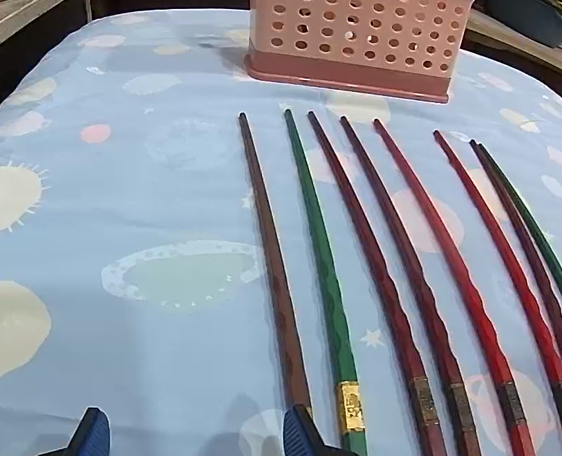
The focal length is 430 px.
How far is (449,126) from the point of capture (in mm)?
324

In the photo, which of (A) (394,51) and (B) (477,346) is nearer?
(B) (477,346)

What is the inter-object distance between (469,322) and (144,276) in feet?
0.491

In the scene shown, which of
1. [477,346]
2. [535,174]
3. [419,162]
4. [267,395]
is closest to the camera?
[267,395]

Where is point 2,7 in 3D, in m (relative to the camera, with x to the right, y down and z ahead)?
(-0.246, -0.228, 0.305)

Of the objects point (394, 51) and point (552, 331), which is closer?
point (552, 331)

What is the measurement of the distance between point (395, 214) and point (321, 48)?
0.174 m

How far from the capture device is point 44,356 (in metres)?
0.138

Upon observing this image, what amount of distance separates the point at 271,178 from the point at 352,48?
0.164 m

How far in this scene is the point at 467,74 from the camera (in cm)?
45.6

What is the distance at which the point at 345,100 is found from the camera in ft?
1.049

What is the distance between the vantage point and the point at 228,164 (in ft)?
0.784

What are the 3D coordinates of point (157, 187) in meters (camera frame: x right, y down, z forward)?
(-0.064, -0.022, 0.217)

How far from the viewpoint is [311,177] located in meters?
0.239

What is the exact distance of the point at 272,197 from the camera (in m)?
0.223

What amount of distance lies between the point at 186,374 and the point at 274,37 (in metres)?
0.271

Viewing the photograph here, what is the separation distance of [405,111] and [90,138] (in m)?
0.237

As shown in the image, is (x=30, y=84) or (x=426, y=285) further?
(x=30, y=84)

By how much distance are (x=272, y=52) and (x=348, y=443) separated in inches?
11.41

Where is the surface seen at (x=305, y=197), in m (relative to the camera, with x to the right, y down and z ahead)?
(0.013, -0.016, 0.225)

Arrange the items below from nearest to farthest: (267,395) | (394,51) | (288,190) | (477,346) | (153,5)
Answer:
(267,395)
(477,346)
(288,190)
(394,51)
(153,5)

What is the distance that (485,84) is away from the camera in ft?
1.455

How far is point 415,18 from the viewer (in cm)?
31.0
